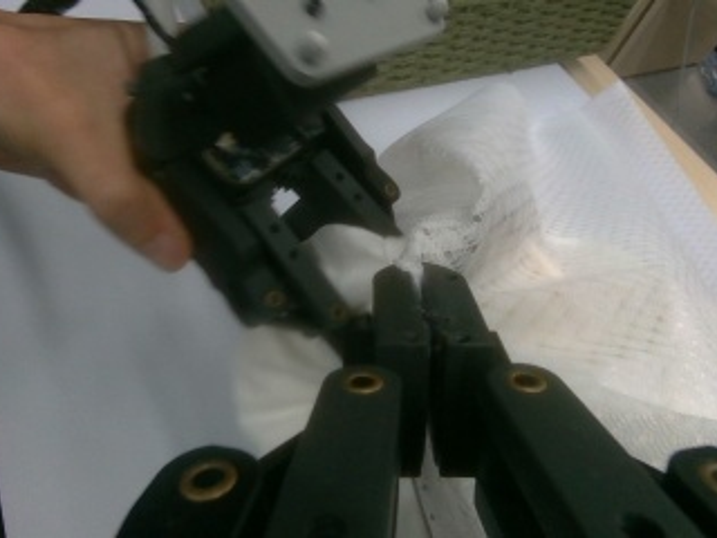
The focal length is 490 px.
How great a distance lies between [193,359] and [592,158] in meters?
0.345

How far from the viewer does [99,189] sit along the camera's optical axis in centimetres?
13.7

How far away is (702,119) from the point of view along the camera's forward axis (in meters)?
1.864

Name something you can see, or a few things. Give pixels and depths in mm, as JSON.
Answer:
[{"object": "white cloth", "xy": [588, 236], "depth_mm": 353}]

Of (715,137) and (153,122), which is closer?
(153,122)

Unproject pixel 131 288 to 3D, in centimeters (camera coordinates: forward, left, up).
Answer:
(27.0, 12.5, -1.0)

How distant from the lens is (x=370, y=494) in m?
0.051

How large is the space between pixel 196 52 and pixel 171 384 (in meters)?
0.173

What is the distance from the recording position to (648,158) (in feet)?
1.366

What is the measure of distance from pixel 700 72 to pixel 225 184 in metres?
2.471

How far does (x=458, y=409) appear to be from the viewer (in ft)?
0.257

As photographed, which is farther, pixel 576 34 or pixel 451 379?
pixel 576 34

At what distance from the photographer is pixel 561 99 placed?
43.6 cm

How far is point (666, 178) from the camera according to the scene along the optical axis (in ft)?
1.336

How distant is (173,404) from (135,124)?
153 mm

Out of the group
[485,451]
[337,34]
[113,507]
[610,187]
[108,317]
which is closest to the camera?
[485,451]

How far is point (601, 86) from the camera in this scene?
1.516 ft

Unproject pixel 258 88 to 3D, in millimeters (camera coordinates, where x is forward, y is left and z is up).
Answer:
(133, 27, 49)
